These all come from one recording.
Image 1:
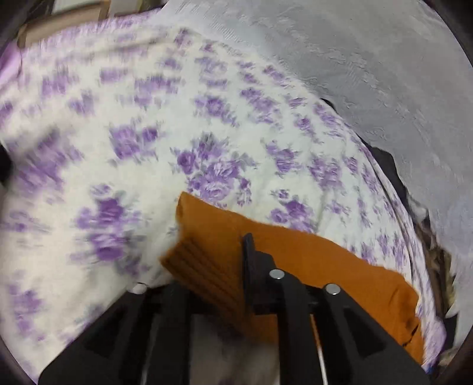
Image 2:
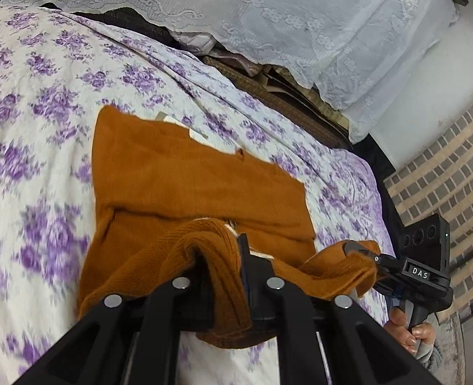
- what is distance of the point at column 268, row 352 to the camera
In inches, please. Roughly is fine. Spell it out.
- Seven inches
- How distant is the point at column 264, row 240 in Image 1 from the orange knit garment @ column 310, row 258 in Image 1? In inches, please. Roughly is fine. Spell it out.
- Two inches
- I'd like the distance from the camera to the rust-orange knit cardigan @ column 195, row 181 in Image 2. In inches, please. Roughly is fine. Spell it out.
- Nine inches
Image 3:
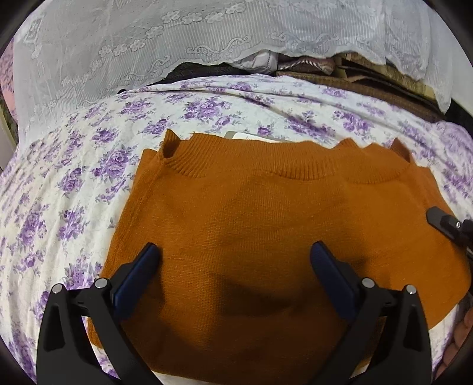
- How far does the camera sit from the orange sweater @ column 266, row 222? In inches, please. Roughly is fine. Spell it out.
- Four inches
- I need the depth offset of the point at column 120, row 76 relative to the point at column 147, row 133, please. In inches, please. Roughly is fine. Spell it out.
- Six inches
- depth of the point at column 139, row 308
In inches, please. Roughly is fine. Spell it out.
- Three inches
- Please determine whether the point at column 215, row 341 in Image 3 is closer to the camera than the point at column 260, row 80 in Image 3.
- Yes
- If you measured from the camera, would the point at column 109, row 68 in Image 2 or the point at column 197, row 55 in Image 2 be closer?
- The point at column 109, row 68 in Image 2
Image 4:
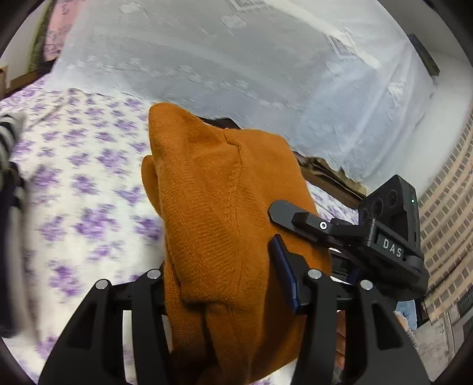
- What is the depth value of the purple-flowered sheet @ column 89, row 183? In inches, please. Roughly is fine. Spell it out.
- Nine inches
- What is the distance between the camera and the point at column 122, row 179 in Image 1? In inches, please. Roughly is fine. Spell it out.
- Five inches
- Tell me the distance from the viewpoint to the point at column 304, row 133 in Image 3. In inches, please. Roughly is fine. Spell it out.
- Eight inches
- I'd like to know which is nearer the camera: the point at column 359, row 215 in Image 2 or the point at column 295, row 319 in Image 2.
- The point at column 295, row 319 in Image 2
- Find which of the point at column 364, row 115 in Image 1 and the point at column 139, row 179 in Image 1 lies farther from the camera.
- The point at column 364, row 115 in Image 1
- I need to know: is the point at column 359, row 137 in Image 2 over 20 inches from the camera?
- Yes
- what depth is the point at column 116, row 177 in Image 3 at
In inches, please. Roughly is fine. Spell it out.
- Seven inches
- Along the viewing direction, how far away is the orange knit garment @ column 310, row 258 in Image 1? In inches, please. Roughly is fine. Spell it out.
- Five inches
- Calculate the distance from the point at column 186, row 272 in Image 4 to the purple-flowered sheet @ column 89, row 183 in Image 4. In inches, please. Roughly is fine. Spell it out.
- Eleven inches
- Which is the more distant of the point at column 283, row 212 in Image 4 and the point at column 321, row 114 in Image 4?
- The point at column 321, row 114 in Image 4
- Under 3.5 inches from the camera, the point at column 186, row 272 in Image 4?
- Yes
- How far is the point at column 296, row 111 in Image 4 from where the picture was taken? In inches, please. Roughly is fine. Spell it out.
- Twenty-six inches
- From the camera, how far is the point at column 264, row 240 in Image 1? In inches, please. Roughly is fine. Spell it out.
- Five inches
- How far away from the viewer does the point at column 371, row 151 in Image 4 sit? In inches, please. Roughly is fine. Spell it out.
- Twenty-eight inches
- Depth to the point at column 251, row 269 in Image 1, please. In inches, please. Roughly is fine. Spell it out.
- Three inches
